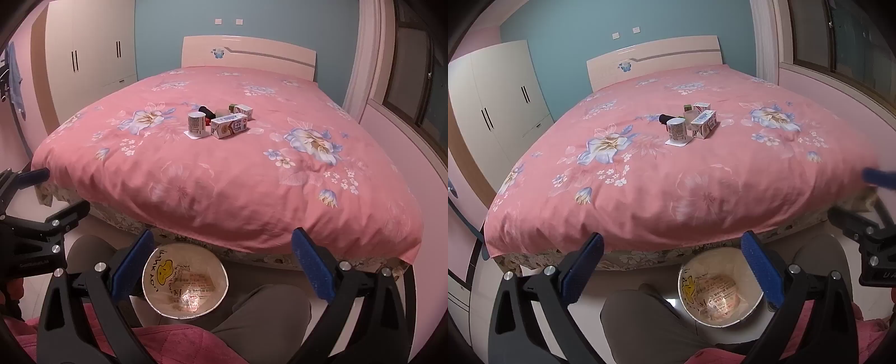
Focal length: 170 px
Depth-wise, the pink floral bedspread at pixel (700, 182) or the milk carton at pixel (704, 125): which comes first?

pink floral bedspread

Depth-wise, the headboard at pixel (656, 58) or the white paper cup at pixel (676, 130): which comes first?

white paper cup

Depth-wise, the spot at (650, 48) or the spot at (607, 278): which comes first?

spot at (607, 278)

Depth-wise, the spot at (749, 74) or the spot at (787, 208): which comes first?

spot at (787, 208)

